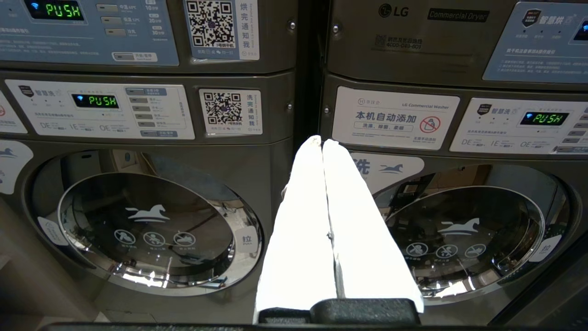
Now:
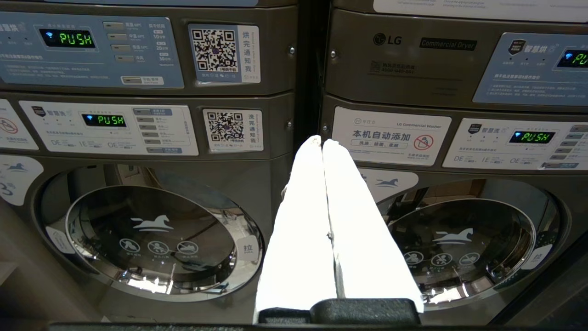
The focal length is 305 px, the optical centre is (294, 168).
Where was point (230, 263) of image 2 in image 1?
[229, 255]
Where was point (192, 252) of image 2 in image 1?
[189, 244]
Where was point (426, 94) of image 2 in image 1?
[433, 71]
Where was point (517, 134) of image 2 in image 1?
[528, 115]
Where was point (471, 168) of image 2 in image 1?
[479, 152]
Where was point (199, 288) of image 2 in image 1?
[196, 282]
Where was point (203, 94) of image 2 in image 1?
[199, 72]
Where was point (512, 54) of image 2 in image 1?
[526, 25]
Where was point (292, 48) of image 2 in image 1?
[292, 23]
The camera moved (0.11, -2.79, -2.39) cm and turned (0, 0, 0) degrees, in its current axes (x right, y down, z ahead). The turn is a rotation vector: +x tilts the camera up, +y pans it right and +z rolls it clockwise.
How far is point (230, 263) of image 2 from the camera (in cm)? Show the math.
Same point in image 1: (229, 255)
Lens distortion: small
With the camera's turn undone = (229, 255) rotated by (0, 0, 0) degrees = (229, 255)
Parallax in y = 255 - 263 = -8 px, too small to triangulate
Estimated depth ≈ 81.9 cm
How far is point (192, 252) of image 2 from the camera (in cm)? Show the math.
Same point in image 1: (189, 244)
Lens distortion: small
With the camera's turn undone = (189, 244) rotated by (0, 0, 0) degrees = (189, 244)
Parallax in y = 244 - 252 = -8 px, too small to triangulate
Estimated depth ≈ 80.0 cm
